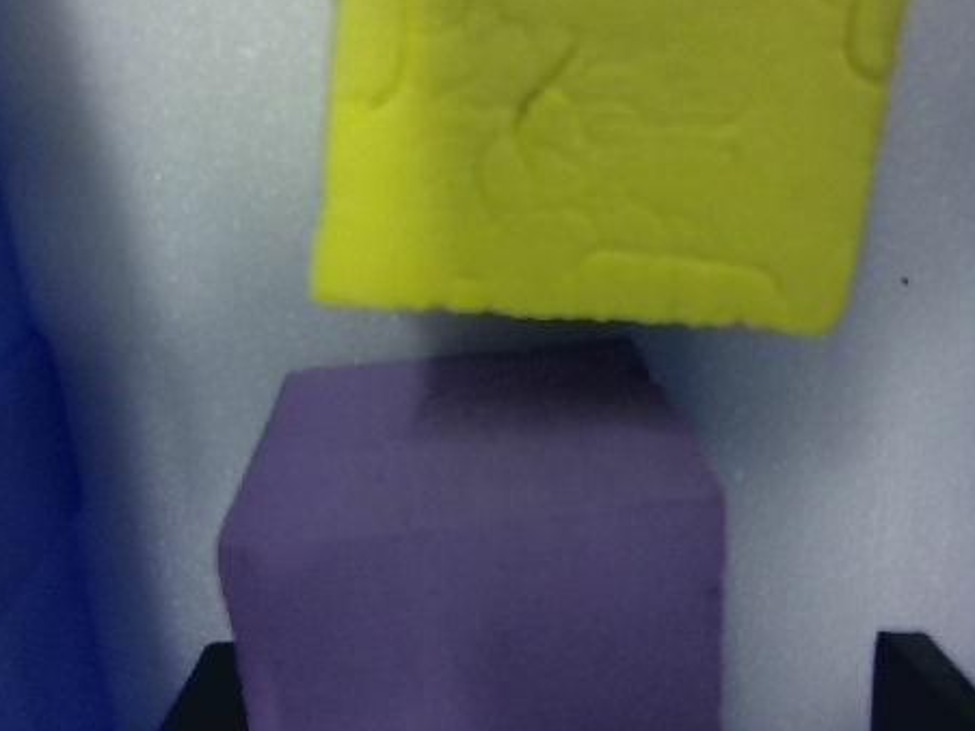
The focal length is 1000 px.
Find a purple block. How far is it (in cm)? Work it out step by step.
Position in the image: (472, 543)
Opposite edges: (223, 581), (720, 581)
Size in the image = 720 − 223 = 497 px
Physical size ≈ 5.7 cm
Distance from the camera = focal length × physical size / size in the image = 1000 × 5.7 / 497 = 11.5 cm
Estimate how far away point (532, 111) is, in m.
0.10
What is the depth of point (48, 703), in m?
0.16
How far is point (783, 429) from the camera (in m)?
0.18
